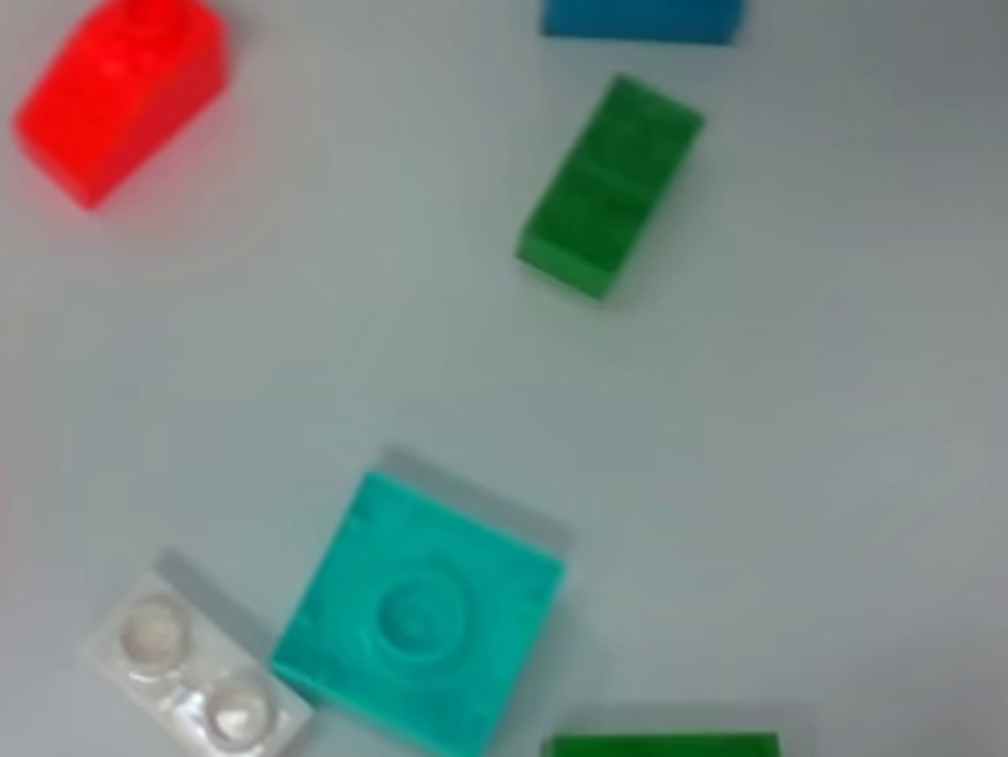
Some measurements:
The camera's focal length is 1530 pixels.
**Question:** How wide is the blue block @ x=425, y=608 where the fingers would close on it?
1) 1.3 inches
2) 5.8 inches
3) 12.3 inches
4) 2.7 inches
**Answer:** 1

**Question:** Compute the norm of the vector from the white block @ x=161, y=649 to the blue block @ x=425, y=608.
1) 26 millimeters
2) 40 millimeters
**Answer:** 2

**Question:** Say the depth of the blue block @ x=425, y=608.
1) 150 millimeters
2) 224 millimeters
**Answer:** 2

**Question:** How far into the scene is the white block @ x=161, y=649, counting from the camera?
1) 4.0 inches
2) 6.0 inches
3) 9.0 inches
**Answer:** 3

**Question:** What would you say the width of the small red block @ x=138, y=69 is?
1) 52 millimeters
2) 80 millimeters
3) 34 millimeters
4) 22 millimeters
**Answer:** 4

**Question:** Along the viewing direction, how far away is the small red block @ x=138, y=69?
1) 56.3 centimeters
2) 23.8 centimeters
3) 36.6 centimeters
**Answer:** 2

